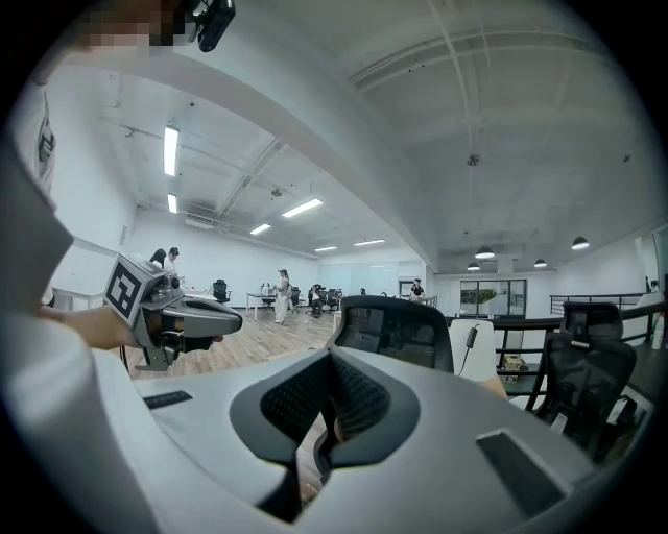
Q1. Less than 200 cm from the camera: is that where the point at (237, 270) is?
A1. no

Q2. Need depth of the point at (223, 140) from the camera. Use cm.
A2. I'd say 186.2 cm.

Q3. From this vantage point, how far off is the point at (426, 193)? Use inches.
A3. Estimated at 126.6 in.

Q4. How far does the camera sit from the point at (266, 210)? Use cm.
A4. Close to 468.4 cm.

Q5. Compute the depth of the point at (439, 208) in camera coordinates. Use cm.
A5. 364.9 cm.

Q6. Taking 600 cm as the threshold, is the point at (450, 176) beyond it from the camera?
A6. no

